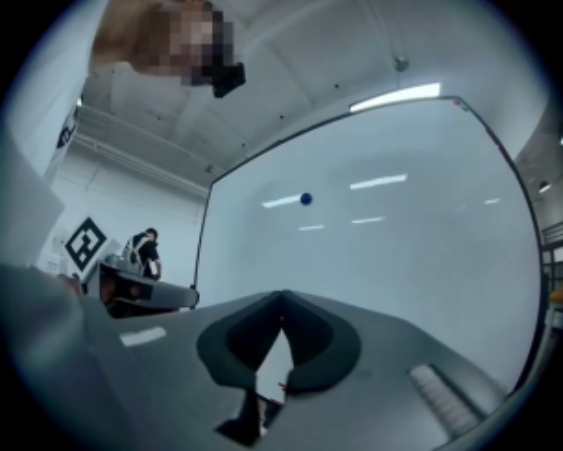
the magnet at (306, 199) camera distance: 33.1 centimeters
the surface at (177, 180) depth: 212.0 centimeters
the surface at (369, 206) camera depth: 24.9 centimeters
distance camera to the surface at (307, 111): 187.8 centimeters
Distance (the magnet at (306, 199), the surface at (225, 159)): 325.1 centimeters
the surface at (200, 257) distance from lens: 56.2 centimeters
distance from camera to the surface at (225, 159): 285.8 centimeters
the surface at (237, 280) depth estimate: 39.2 centimeters
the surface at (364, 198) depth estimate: 25.8 centimeters
